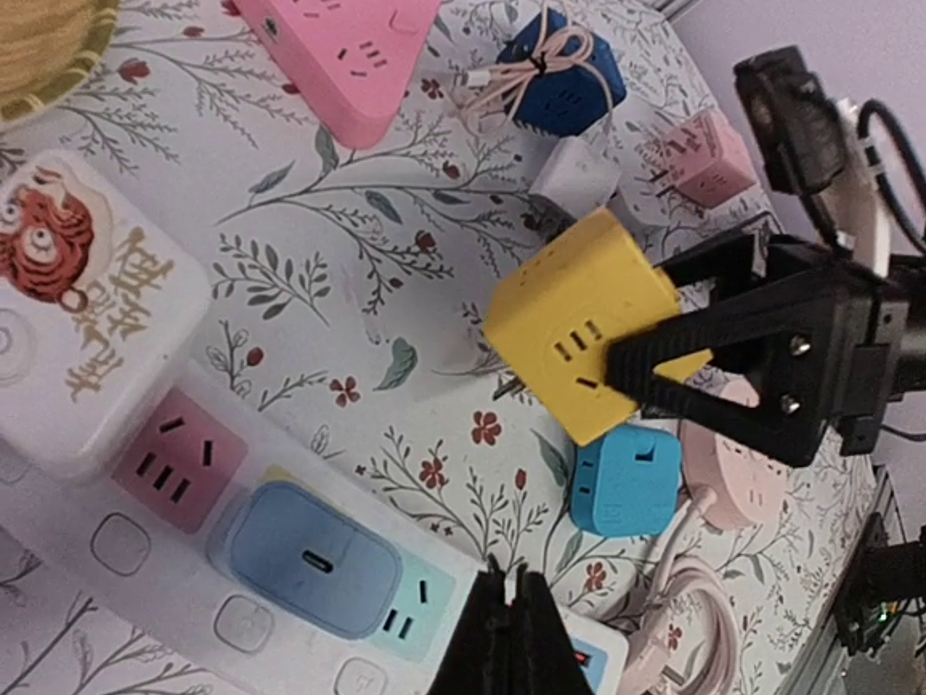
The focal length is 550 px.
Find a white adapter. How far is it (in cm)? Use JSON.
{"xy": [575, 180], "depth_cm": 30.4}
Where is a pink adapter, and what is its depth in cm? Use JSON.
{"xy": [344, 12], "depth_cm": 23.6}
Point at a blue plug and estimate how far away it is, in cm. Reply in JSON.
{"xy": [626, 483], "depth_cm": 25.6}
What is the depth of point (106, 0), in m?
0.155
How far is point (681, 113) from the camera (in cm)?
54.5
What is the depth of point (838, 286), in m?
0.154
